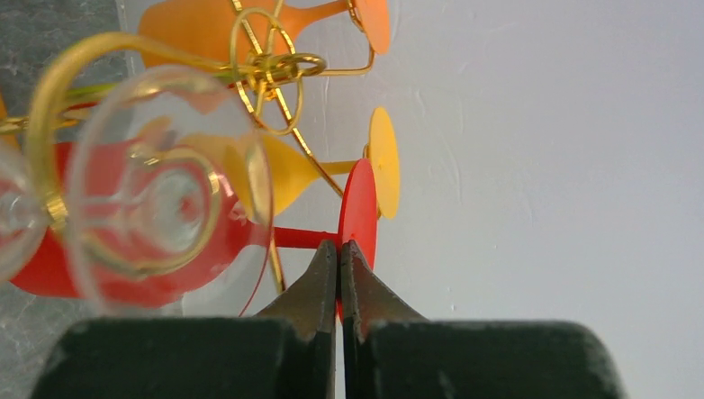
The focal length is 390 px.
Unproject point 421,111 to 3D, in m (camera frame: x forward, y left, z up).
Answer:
(0.405, -0.072, 0.091)

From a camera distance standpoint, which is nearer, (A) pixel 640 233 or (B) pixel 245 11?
(B) pixel 245 11

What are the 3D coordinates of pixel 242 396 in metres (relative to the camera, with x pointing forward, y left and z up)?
(0.030, 0.009, -0.015)

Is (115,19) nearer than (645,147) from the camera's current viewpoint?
No

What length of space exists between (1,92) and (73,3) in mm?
131

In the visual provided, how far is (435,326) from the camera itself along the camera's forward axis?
0.111ft

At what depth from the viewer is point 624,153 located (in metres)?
0.35

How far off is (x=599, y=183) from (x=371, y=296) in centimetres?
35.4

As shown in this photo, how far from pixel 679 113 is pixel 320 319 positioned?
0.40 metres

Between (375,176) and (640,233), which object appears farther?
(640,233)

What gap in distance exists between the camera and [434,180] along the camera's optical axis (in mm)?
413

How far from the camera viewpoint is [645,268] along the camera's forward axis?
36.0cm

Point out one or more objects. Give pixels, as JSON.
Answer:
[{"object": "orange glass", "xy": [194, 26]}, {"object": "red glass", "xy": [358, 206]}, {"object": "yellow glass", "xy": [383, 161]}, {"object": "clear glass", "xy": [167, 189]}]

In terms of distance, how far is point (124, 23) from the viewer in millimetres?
465

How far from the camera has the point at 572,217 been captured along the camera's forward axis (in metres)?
0.37

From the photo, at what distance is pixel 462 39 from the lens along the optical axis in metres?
0.38

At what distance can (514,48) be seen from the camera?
0.37m

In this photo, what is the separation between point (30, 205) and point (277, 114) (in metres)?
0.34
